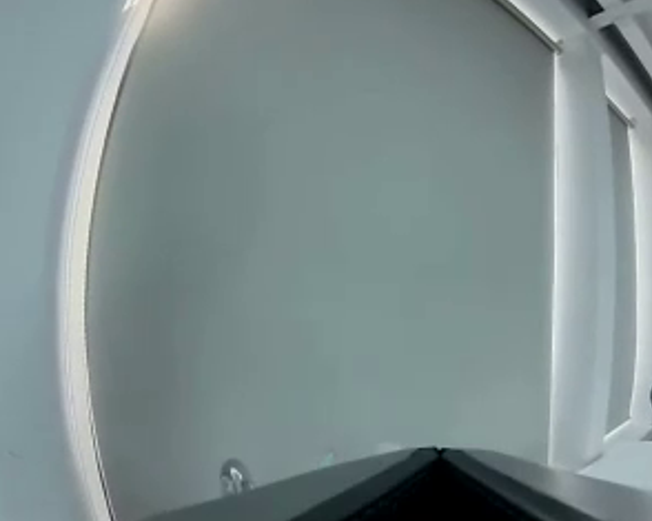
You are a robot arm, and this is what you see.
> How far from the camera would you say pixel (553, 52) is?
124.4 centimetres
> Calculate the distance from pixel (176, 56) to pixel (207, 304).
50.7 centimetres
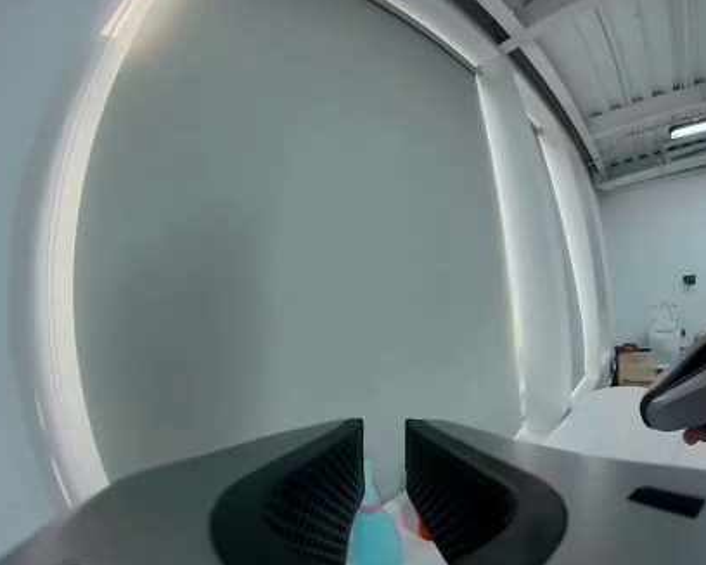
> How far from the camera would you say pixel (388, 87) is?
79.2 centimetres
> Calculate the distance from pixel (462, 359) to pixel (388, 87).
99.2 centimetres
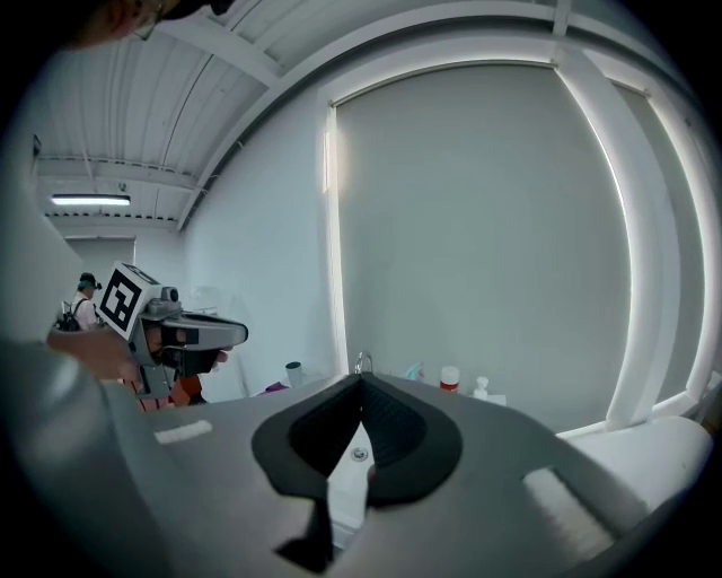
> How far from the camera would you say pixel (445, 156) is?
60.9 centimetres
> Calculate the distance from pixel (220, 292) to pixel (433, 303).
175.9 centimetres
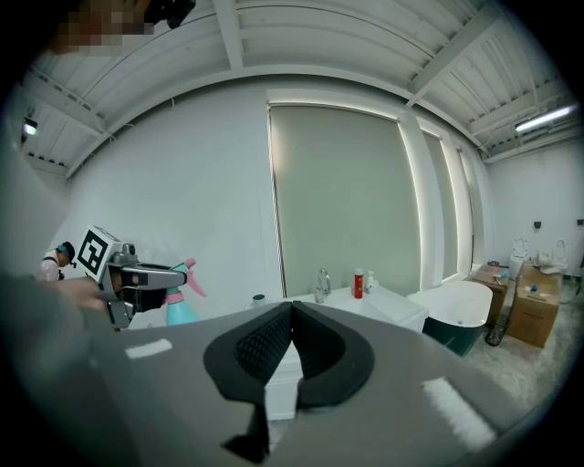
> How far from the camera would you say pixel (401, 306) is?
64.2 centimetres
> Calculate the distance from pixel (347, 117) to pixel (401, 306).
171.0 centimetres
